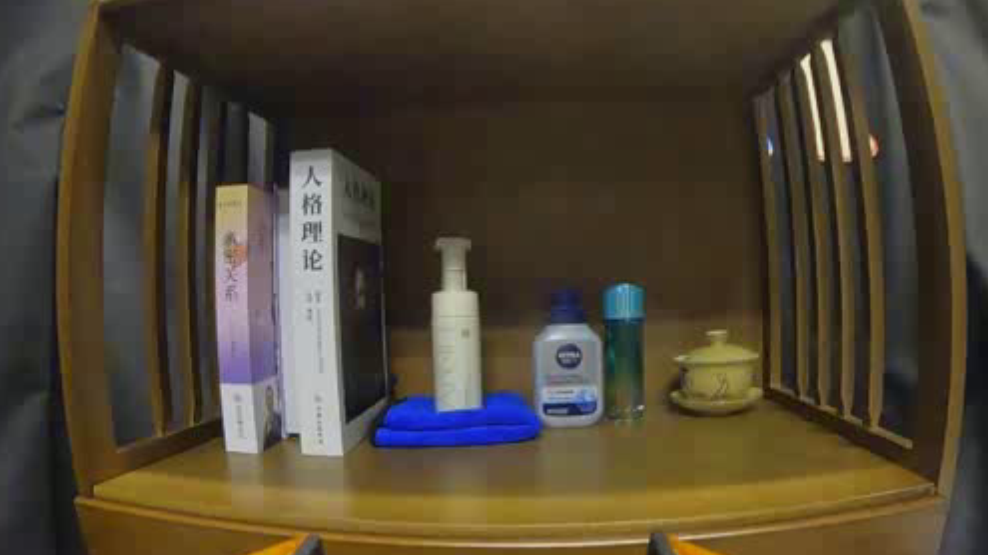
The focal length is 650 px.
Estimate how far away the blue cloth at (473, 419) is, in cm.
53.1
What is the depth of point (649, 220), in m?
0.668
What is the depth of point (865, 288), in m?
0.421
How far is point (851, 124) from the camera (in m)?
0.428
